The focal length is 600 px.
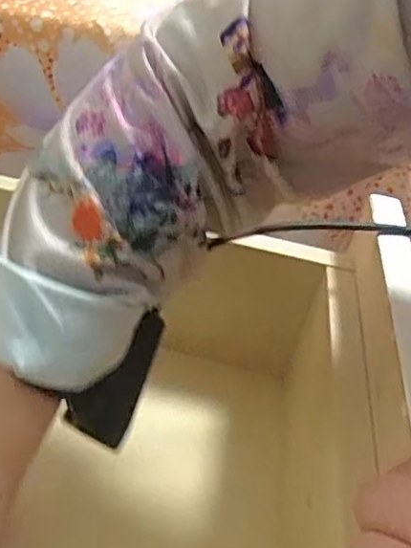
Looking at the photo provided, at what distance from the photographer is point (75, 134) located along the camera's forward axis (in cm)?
25.7

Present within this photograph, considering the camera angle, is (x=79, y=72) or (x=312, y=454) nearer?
(x=312, y=454)

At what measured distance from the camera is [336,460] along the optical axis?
15.20 inches

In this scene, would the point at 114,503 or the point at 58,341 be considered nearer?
the point at 58,341

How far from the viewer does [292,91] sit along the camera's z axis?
9.28 inches

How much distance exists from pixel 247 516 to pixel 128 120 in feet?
0.820

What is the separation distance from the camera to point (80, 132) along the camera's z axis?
256 millimetres

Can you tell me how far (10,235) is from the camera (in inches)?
10.24

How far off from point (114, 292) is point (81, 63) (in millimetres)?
256

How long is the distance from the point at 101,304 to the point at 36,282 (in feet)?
0.097

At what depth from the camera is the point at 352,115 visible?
237mm

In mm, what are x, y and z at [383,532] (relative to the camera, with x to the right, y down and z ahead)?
(53, 77, 200)

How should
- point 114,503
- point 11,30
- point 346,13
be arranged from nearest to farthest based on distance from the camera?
point 346,13 → point 114,503 → point 11,30

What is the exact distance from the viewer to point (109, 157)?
251 millimetres

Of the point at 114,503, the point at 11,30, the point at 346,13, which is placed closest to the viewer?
the point at 346,13

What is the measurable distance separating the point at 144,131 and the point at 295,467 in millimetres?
239

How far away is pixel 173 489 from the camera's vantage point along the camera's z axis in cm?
38.2

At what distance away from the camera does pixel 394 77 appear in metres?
0.219

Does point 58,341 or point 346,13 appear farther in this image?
point 58,341

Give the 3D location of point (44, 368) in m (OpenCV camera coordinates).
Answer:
(-0.068, 0.039, 0.251)

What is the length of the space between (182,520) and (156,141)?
23.7 centimetres

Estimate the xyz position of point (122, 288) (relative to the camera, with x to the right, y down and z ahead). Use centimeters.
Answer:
(-3.7, 0.6, 26.3)
